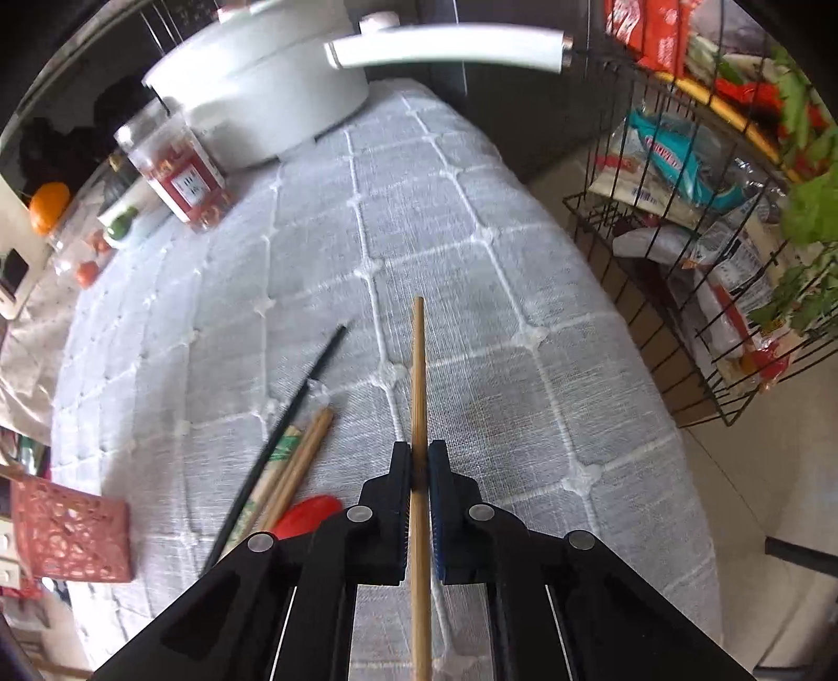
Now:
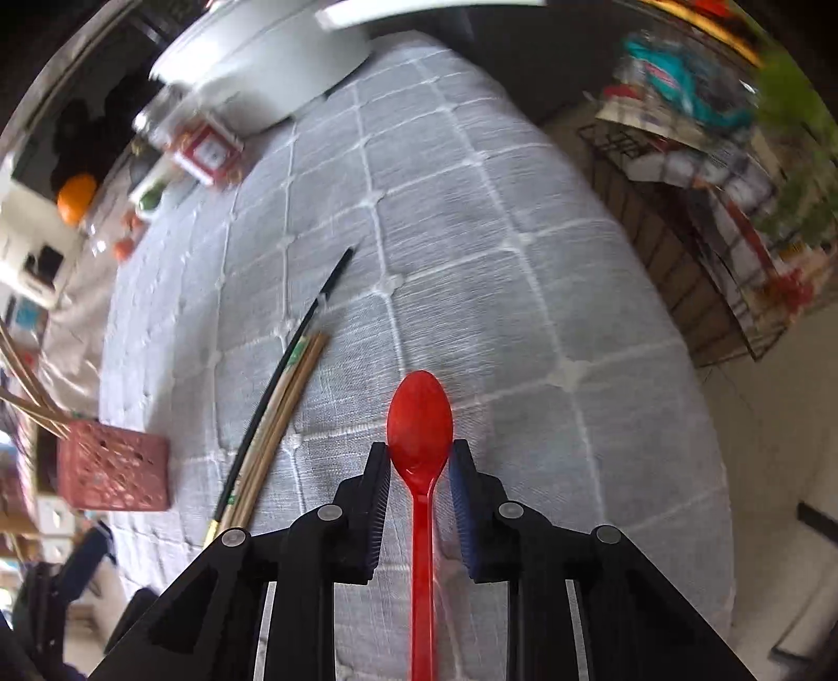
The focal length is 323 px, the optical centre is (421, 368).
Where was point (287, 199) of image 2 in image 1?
[268, 253]
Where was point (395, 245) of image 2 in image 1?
[395, 329]
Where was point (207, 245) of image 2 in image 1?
[176, 292]
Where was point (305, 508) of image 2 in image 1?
hidden
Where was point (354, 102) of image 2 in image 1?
[348, 151]
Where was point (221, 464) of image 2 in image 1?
[194, 549]
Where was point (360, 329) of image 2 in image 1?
[357, 422]
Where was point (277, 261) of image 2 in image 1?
[256, 327]
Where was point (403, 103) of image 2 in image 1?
[402, 160]
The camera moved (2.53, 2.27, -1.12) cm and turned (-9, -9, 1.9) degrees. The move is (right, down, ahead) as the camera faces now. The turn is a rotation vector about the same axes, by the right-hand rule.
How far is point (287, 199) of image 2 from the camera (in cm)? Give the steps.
Match in image 1: (268, 253)
Lens distortion: too large to triangulate
Estimated depth ~ 21.4 cm
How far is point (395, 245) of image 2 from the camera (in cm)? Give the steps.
Match in image 1: (395, 329)
Lens distortion: small
Corrected for the turn = (395, 329) rotated by (9, 9, -1.9) degrees = (444, 276)
Disparity in x = 444 - 395 = 49 px
Pixels from centre = 444 - 421 = 23 px
Depth = (focal length * move right - pixels from centre * move ahead) / disparity = (323 * 2.53 - 23 * (-1.12)) / 49 = (817.19 - (-25.76)) / 49 = 842.95 / 49 = 17.2 cm
